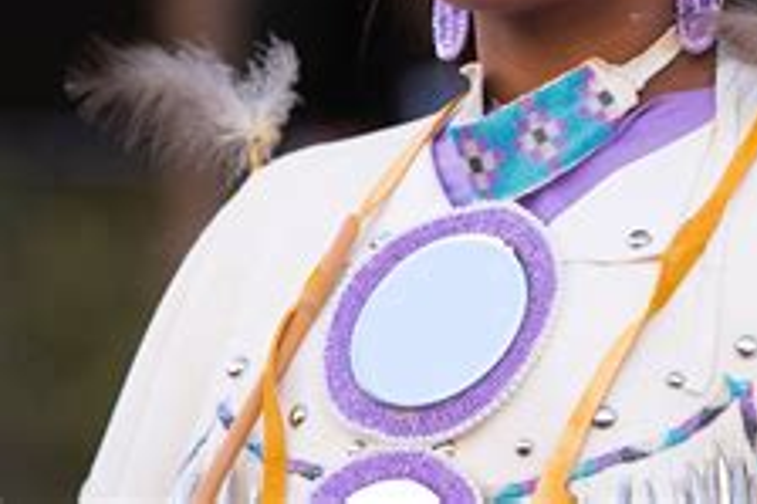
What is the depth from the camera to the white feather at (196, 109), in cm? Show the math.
Edges: (65, 87), (299, 77)
Real span parallel to the image plane ~ 25.5 cm
Span in pixels = sqrt((299 - 65)**2 + (87 - 77)**2) = 234 px
Focal length ~ 6420 px
Depth = focal length * real span / span in pixels = 6420 * 25.5 / 234 = 699.6 cm
